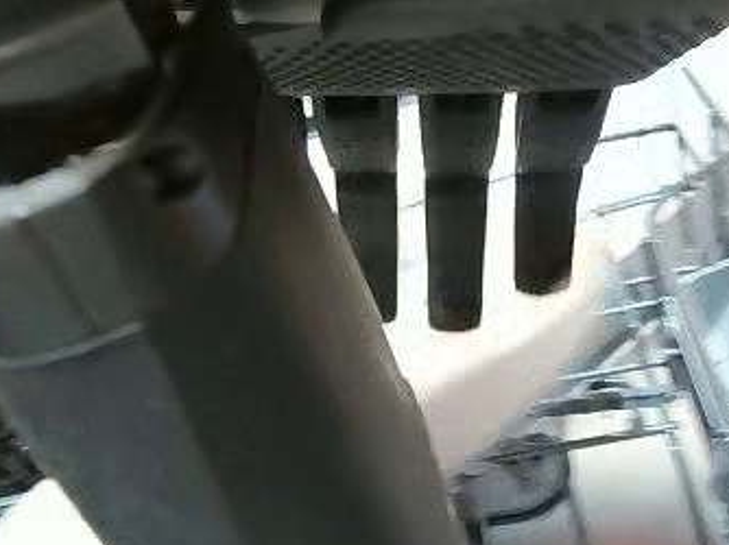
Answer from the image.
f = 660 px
**Find the distance between the surface at (84,142) and the surface at (614,14).
1) 10.6 cm
2) 5.1 cm**
2

**Find the distance between the surface at (601,22) and the surface at (311,77).
1) 6.3 cm
2) 3.5 cm**
2

**Find the distance between the surface at (236,511) and the surface at (68,92).
1) 3.0 cm
2) 4.3 cm
3) 2.1 cm**
2

**What's the distance to the surface at (311,77) from the camera position?
1) 19.3 cm
2) 12.7 cm
3) 29.2 cm
4) 8.4 cm**
4

**What's the distance from my viewpoint to the surface at (236,511)?
1) 9.6 cm
2) 6.7 cm**
2

**how far away is the surface at (68,92) from the camera in this shot
1) 5.5 cm
2) 8.8 cm**
1

**What is the distance between the camera and the surface at (614,14)?
1) 6.6 cm
2) 11.0 cm**
1

